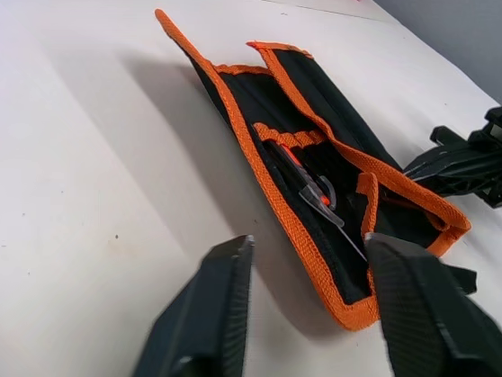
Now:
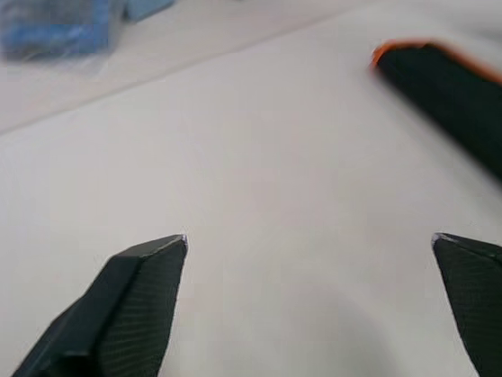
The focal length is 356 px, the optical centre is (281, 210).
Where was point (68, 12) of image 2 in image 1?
out of view
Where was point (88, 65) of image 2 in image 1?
out of view
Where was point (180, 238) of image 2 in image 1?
on the gripper
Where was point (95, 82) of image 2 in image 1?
out of view
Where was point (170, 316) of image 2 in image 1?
on the gripper
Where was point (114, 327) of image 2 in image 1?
on the gripper
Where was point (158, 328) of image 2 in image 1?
on the gripper
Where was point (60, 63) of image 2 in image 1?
out of view
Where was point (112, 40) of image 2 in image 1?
out of view
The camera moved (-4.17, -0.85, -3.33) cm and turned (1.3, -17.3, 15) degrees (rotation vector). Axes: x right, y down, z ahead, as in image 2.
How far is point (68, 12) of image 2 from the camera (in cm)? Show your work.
In image 1: out of view, so can't triangulate
Depth ≈ 32.8 cm
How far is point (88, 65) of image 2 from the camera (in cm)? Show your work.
In image 1: out of view, so can't triangulate
Depth ≈ 32.8 cm
